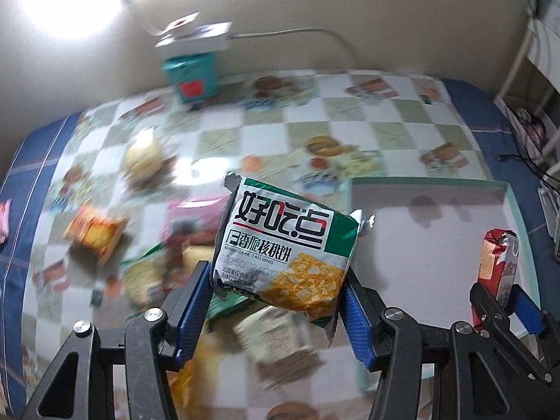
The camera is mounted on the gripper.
To place the white power strip at (198, 32) at the orange packet at (94, 233), the robot would have to move it horizontally to the left in the image.
the orange packet at (94, 233) is the destination; in depth from the camera, the green-and-white walnut biscuit packet at (283, 240) goes farther
In the frame, the green-and-white walnut biscuit packet at (283, 240) relative to the orange packet at (94, 233) is on the right.
The vertical direction in the picture that takes the orange packet at (94, 233) to the white power strip at (198, 32) is up.
